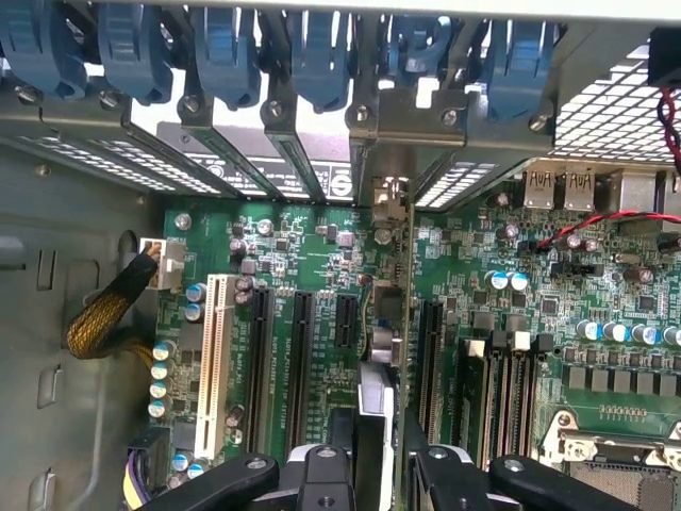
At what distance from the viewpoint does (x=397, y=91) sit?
0.098 m

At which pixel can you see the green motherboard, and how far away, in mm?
(499, 320), 204 mm

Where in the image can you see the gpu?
(387, 305)

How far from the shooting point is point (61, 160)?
0.453ft

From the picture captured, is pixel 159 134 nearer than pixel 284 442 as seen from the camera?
Yes

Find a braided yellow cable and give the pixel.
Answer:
(101, 313)

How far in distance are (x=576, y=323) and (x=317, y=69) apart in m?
0.181

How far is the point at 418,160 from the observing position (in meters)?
0.114

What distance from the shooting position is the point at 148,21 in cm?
8.5

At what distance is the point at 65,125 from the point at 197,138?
3.1cm

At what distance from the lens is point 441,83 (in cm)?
9.7

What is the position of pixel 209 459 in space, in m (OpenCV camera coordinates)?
(-0.064, 0.097, 0.203)

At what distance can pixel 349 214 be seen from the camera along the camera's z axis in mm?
208

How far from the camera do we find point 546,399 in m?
0.202

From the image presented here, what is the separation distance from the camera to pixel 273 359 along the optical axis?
20.8 cm

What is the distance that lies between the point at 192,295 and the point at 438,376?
0.413 ft

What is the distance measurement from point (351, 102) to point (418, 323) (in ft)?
0.431

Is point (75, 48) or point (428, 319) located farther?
point (428, 319)

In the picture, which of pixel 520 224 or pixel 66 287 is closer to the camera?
pixel 66 287

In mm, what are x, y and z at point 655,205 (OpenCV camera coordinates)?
(134, -23, 175)
